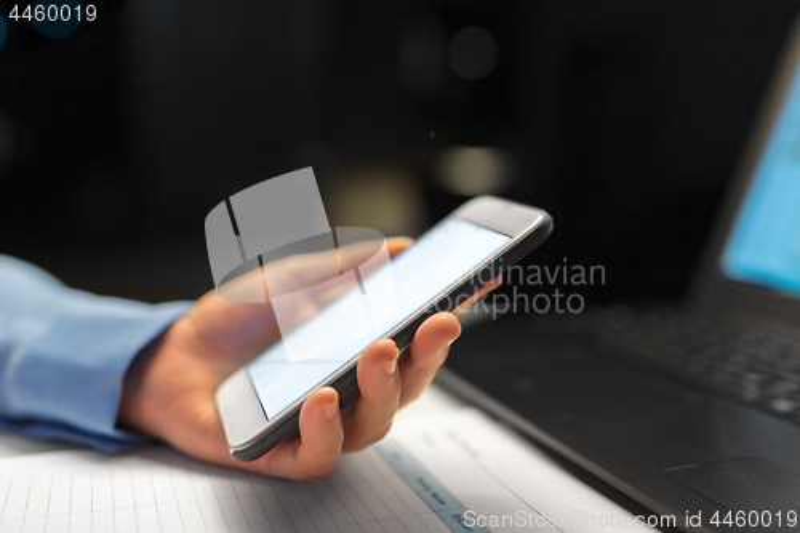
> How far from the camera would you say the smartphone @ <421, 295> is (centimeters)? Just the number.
31.9
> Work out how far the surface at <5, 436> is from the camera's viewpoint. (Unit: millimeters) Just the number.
357
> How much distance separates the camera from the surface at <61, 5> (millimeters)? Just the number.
322
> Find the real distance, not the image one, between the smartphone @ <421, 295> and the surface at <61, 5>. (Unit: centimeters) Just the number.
15.5
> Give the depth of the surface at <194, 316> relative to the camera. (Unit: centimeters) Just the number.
39.3
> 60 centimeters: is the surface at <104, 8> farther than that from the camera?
no
